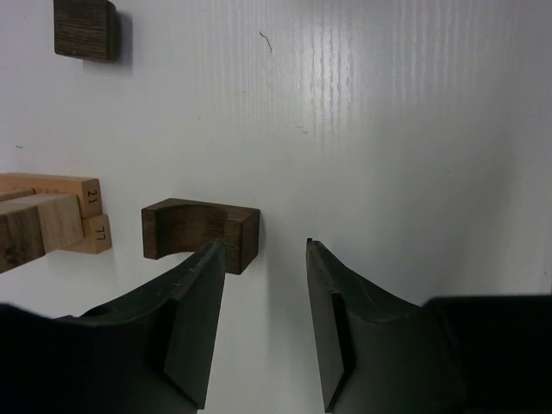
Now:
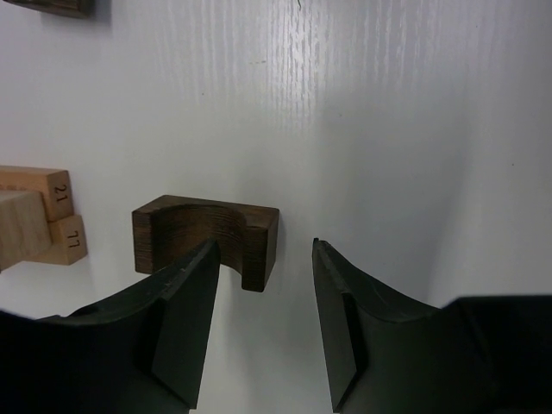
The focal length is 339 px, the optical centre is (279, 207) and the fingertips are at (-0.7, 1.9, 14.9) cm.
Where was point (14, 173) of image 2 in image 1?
[58, 180]
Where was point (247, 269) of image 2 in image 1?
[228, 256]
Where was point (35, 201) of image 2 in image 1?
[73, 202]
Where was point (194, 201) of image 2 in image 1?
[192, 202]
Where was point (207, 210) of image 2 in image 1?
[201, 209]
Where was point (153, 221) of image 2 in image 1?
[158, 216]
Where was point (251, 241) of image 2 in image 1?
[230, 232]
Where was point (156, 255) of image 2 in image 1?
[159, 244]
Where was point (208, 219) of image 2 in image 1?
[202, 217]
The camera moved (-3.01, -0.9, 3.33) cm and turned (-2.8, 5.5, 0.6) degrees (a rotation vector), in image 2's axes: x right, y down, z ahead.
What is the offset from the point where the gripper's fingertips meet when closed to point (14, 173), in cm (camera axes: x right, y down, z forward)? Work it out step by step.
Match in image 1: (58, 180)
Lens distortion: small
With the camera's turn undone = (58, 180) rotated by (2.8, -5.5, -0.6) degrees = (7, 163)
Shift in y = 163 - 173 = -10 px
Pixels from centre = 163 - 207 = -44 px
Depth = (focal length * move down - pixels from centre * move ahead) / shift = (339 * (-0.9) - (-44) * 3.33) / (-10) = (-305.1 - (-146.52)) / (-10) = -158.58 / (-10) = 15.9 cm
Right of the camera ≈ -12.6 cm
Down from the camera ≈ -1.6 cm
From the fingertips = (right, down, depth) - fingertips = (-12.6, -1.6, 15.9) - (-0.7, 1.9, 14.9) = (-11.9, -3.5, 1.0) cm
Between the fingers? no
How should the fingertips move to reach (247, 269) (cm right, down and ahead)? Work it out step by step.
Match in image 1: (228, 256)
Lens distortion: small
With the camera's turn undone = (228, 256) rotated by (2.8, -5.5, -0.6) degrees = (195, 241)
Shift in x = 195 - 247 = -52 px
Pixels from centre = 195 - 279 = -84 px
Depth = (focal length * move right - pixels from centre * move ahead) / shift = (339 * (-3.01) - (-84) * 3.33) / (-52) = (-1020.39 - (-279.72)) / (-52) = -740.67 / (-52) = 14.2 cm
Right of the camera = (x - centre x) * depth / focal length = (247 - 279) * 14.2 / 339 = -1.3 cm
Down from the camera = (y - centre y) * depth / focal length = (269 - 207) * 14.2 / 339 = 2.6 cm
From the fingertips = (right, down, depth) - fingertips = (-1.3, 2.6, 14.2) - (-0.7, 1.9, 14.9) = (-0.6, 0.7, -0.7) cm
Between the fingers? yes
